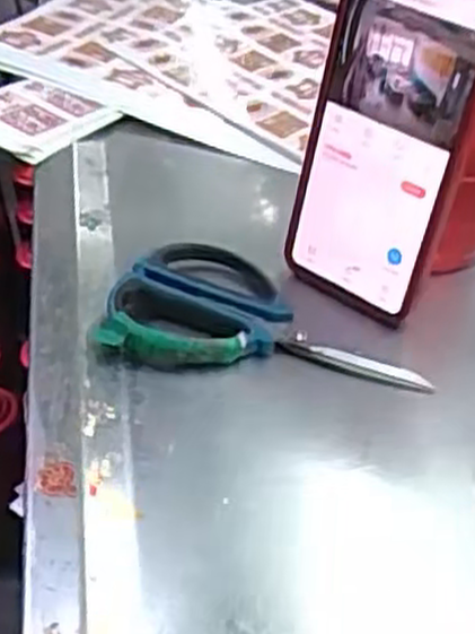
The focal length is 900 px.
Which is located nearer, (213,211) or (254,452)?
(254,452)

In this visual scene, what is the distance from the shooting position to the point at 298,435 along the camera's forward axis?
407mm

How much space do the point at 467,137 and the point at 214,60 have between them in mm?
320

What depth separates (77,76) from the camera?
0.662 m

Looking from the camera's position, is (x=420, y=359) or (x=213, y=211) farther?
(x=213, y=211)

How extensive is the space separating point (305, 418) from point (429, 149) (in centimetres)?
14.1

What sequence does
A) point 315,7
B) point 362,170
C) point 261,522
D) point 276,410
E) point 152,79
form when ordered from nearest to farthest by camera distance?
1. point 261,522
2. point 276,410
3. point 362,170
4. point 152,79
5. point 315,7

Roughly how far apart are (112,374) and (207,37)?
1.281ft

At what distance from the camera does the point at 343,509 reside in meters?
0.374

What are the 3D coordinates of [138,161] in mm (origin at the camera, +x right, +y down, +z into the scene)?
(-65, -101, 606)

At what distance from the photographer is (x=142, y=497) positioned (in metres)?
0.382

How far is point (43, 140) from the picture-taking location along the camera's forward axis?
59.1 centimetres

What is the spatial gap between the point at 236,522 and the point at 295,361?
0.104 m

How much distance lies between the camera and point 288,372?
442 millimetres

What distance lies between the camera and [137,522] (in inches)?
14.57

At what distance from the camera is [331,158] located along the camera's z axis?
1.551 feet

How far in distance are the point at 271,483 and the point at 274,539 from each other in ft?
0.096

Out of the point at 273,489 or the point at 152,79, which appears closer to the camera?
the point at 273,489

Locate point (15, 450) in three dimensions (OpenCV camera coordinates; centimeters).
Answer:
(-25.3, 15.2, 102.2)

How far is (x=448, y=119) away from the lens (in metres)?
0.424

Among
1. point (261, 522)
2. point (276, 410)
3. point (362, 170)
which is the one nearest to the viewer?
point (261, 522)

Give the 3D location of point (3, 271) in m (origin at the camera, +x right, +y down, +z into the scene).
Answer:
(-0.304, -0.057, 1.192)

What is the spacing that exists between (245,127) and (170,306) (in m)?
0.213
